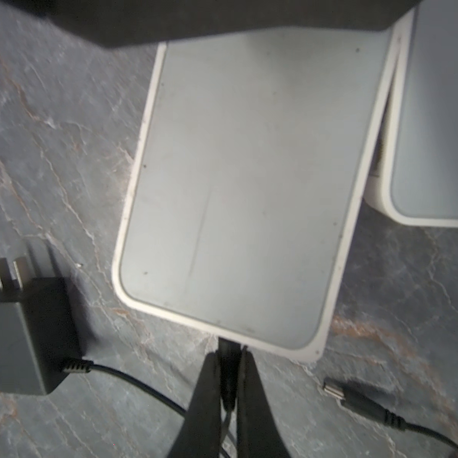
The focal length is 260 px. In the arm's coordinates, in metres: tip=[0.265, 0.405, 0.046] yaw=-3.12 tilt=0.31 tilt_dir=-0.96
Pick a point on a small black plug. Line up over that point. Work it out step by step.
Small black plug: pixel (228, 348)
Spot straight below the gripper: (234, 313)
Error right in the image ≈ 0.003 m
Error up in the image ≈ 0.012 m (measured parallel to the ground, though from here the point appears below the landing spot)
Image right, in the arm's axes = (cos(yaw), sin(yaw)) = (cos(-3.12), sin(-3.12)) = (-1.000, -0.022)
Image up, in the arm's axes = (-sin(yaw), cos(yaw)) = (0.022, -1.000)
Move = error right * image right + error up * image up = 0.003 * (-1.000, -0.022) + 0.012 * (0.022, -1.000) = (-0.003, -0.012) m
New position = tip + move = (0.265, 0.405) + (-0.003, -0.012) = (0.262, 0.393) m
Distance to move = sqrt((-0.003)^2 + (-0.012)^2) = 0.012 m
Lined up to begin with (within 0.02 m)? 0.012 < 0.02, so yes
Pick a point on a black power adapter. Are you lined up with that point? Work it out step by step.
Black power adapter: pixel (22, 336)
Spot straight below the gripper: (234, 313)
Error right in the image ≈ -0.100 m
Error up in the image ≈ -0.009 m
Image right, in the arm's axes = (cos(yaw), sin(yaw)) = (cos(-3.12), sin(-3.12)) = (-1.000, -0.022)
Image up, in the arm's axes = (-sin(yaw), cos(yaw)) = (0.022, -1.000)
Move = error right * image right + error up * image up = -0.100 * (-1.000, -0.022) + (-0.009) * (0.022, -1.000) = (0.100, 0.011) m
New position = tip + move = (0.265, 0.405) + (0.100, 0.011) = (0.365, 0.416) m
Distance to move = sqrt(0.100^2 + 0.011^2) = 0.101 m
Lined up (within 0.02 m)? 0.101 >= 0.02, so no
